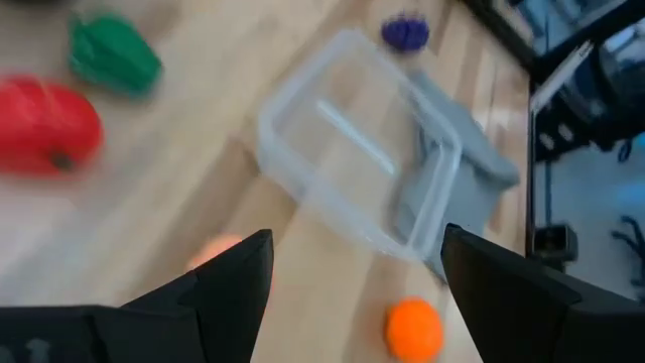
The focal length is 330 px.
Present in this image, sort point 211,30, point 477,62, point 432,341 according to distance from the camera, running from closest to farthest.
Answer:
point 432,341
point 211,30
point 477,62

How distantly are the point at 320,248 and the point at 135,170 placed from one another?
15.7 cm

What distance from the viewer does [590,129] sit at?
728 mm

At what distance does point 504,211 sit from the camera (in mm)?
459

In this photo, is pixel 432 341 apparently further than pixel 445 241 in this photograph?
Yes

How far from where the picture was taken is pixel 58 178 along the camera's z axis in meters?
0.204

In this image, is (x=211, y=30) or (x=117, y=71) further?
(x=211, y=30)

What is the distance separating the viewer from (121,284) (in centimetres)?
20.3

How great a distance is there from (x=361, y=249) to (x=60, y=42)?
0.287m

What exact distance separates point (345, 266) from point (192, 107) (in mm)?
189

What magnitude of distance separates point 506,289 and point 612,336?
2.4 centimetres

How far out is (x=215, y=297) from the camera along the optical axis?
65 millimetres

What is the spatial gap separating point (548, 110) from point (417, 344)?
0.694m

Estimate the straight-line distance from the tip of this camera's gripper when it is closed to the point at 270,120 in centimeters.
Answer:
14.0

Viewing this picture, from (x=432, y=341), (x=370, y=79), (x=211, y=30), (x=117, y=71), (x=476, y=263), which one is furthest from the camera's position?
(x=370, y=79)

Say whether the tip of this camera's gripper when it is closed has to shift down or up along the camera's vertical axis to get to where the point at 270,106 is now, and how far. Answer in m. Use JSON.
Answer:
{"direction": "up", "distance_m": 0.074}

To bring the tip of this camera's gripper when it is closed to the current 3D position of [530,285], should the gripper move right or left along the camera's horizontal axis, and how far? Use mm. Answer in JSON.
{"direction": "right", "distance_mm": 31}

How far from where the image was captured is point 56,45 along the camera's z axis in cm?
23.0

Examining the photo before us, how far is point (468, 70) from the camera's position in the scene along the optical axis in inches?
21.82

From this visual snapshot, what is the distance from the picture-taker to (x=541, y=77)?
67.8cm

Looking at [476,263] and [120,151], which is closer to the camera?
[476,263]

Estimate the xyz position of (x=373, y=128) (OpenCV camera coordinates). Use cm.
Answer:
(5.5, -6.5, 37.5)

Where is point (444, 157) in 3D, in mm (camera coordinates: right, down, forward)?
(120, -27, 326)

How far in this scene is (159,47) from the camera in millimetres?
272

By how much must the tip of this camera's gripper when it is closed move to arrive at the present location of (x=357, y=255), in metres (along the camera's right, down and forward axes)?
(0.019, 0.046, 0.194)

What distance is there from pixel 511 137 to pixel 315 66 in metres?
0.430

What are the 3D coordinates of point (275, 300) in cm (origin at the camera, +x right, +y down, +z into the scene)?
(-3.8, 8.9, 25.0)
